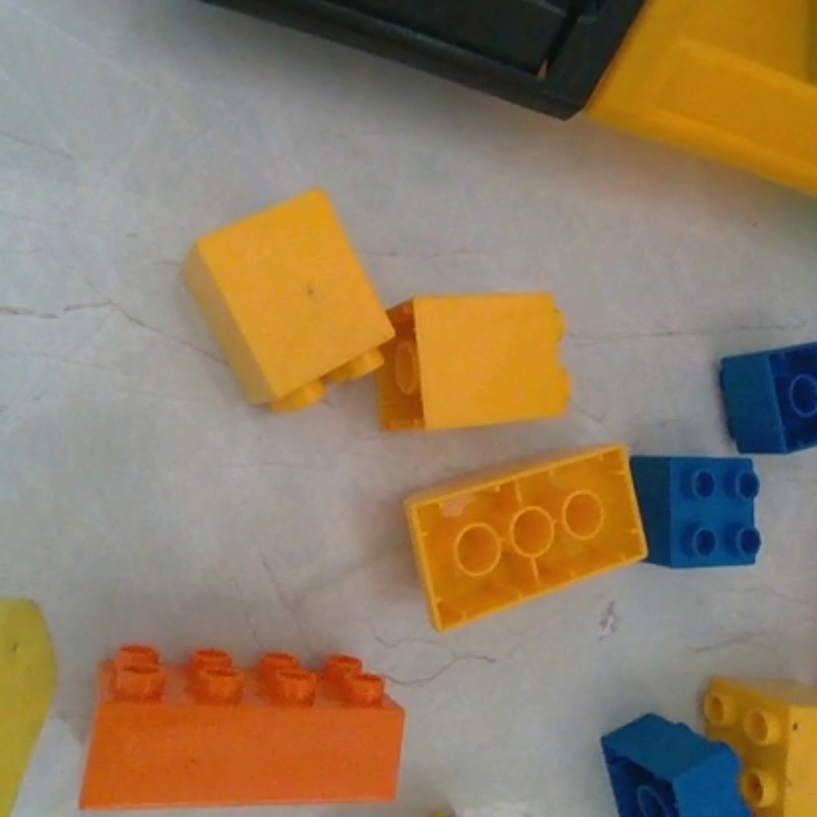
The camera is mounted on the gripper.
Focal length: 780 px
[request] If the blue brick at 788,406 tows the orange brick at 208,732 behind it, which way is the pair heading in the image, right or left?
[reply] right
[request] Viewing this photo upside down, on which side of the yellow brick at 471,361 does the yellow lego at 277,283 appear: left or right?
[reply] right
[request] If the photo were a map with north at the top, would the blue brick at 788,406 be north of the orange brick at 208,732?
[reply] yes
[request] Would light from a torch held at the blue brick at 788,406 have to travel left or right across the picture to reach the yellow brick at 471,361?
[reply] left
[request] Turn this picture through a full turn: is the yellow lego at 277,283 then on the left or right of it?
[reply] left
